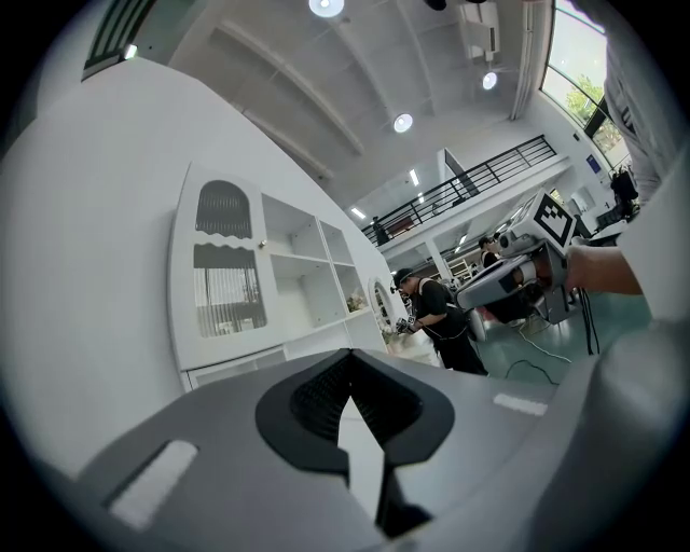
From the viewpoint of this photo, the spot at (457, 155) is 3.6 meters away.
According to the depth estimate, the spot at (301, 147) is 3.5 meters from the camera.
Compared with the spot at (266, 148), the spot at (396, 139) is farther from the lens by 2.5 meters.
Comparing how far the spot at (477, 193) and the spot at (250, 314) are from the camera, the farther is the spot at (477, 193).
